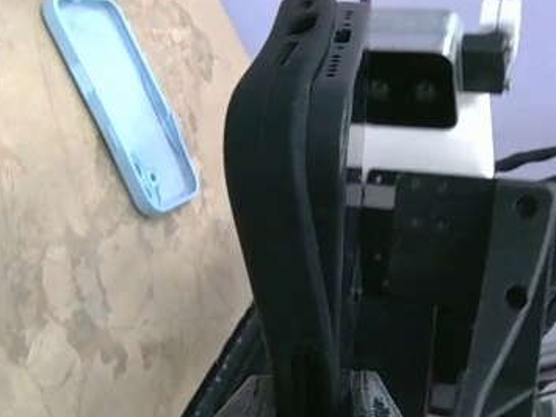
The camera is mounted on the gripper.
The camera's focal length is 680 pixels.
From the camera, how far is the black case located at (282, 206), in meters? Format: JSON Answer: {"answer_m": 0.095}
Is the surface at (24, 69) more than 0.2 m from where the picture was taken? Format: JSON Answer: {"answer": true}
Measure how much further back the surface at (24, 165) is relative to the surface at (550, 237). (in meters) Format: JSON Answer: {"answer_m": 0.163}
